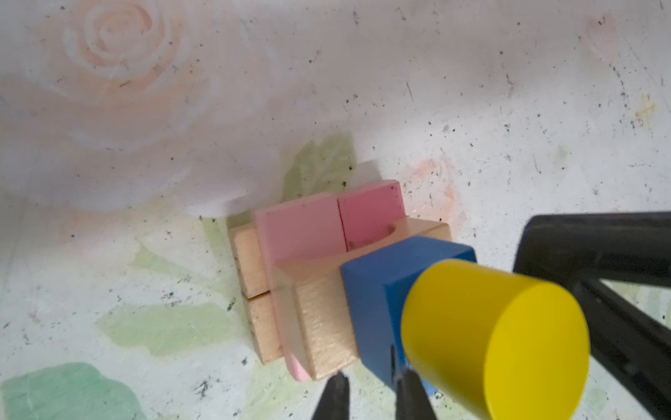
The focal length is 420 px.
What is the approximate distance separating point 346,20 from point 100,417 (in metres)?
0.177

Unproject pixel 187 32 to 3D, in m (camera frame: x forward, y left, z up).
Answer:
(0.168, 0.058, 0.067)

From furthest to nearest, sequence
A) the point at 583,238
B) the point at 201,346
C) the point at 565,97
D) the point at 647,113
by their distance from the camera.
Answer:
the point at 647,113
the point at 565,97
the point at 201,346
the point at 583,238

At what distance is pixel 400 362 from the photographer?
111mm

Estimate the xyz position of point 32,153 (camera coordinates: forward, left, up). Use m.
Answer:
(0.154, 0.102, 0.019)

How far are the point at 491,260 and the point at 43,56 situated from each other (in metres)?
0.218

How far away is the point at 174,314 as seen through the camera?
0.174 metres

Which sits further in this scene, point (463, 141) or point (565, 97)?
point (565, 97)

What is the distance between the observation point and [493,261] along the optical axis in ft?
0.762

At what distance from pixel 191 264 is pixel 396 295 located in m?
0.097

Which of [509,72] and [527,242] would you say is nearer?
[527,242]

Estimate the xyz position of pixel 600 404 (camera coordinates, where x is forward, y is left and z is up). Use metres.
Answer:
(0.273, -0.173, -0.117)

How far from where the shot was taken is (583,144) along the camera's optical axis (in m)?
0.257

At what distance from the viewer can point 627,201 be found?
0.275 metres

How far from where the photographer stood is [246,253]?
168mm

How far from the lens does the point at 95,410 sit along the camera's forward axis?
0.167 metres

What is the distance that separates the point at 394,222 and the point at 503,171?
99mm

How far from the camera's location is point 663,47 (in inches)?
11.29

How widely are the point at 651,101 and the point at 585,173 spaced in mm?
91

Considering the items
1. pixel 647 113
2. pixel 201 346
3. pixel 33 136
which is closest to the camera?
pixel 33 136

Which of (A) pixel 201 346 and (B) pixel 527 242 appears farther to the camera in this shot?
(A) pixel 201 346

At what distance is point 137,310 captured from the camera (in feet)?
0.555

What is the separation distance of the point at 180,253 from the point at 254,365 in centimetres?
5.3
